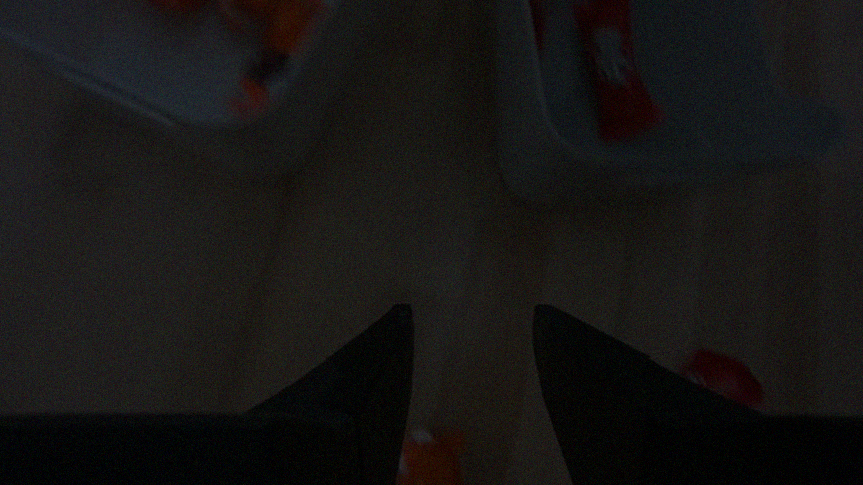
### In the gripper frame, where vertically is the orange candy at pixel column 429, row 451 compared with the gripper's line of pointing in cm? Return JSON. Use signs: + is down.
{"down_cm": 10.1}

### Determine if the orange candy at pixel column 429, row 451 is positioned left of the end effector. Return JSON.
{"answer": true}

